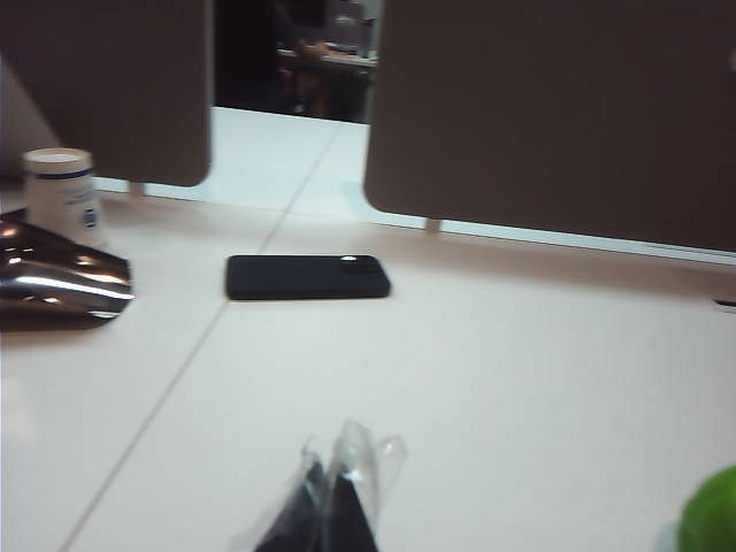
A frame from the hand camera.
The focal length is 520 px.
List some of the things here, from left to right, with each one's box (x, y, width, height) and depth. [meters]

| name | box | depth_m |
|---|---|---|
| dark desk divider panel | [0, 0, 213, 186] | 0.610 |
| white plastic bottle | [23, 148, 82, 98] | 0.489 |
| black smartphone | [225, 255, 166, 45] | 0.502 |
| dark desk divider panel | [366, 0, 370, 251] | 0.615 |

